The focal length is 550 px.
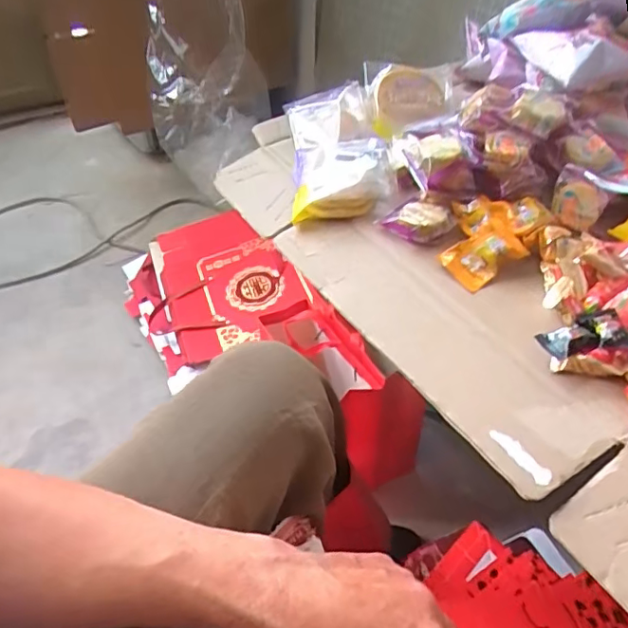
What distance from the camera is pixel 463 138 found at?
504 mm

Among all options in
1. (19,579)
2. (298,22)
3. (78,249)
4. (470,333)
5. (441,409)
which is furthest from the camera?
(298,22)

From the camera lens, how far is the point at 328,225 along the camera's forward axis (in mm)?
517

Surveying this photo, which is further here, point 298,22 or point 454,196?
point 298,22

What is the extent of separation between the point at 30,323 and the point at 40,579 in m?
0.917

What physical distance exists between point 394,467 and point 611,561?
0.478 m

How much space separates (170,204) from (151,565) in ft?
3.998

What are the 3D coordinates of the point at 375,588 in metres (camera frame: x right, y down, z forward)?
(0.033, 0.147, 0.293)

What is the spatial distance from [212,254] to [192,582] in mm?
884

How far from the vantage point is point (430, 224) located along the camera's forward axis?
0.483m

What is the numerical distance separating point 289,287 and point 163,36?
2.130 ft

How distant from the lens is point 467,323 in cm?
42.6

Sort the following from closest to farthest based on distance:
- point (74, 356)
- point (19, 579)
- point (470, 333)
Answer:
point (19, 579)
point (470, 333)
point (74, 356)

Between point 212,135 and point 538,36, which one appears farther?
point 212,135

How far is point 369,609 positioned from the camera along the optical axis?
280 millimetres

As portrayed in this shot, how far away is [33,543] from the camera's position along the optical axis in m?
0.259

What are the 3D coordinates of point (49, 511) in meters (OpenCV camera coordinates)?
(-0.127, 0.095, 0.264)

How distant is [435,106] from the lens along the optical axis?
599 millimetres

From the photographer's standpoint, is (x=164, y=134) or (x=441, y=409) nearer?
(x=441, y=409)

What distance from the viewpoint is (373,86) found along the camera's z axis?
610mm

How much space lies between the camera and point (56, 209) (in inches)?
51.94

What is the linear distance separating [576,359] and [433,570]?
0.320 metres

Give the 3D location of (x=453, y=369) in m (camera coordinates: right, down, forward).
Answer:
(0.101, 0.040, 0.395)
